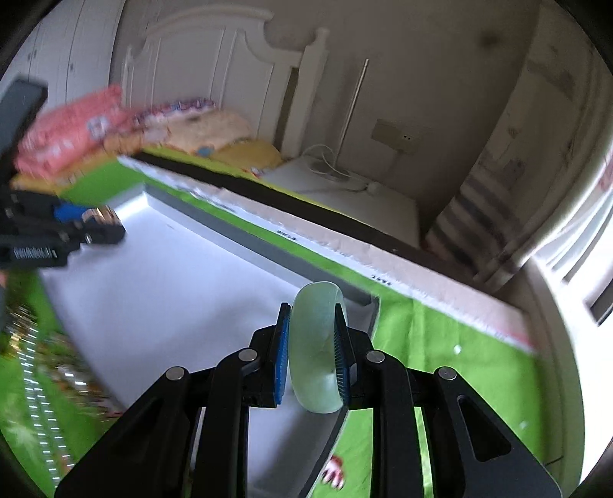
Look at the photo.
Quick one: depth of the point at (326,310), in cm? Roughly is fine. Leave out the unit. 11
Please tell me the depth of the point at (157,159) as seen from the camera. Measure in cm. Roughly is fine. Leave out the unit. 34
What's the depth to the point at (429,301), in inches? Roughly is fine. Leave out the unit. 10
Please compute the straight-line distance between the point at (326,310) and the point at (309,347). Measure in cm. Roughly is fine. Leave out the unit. 2
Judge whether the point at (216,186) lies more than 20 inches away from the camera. no
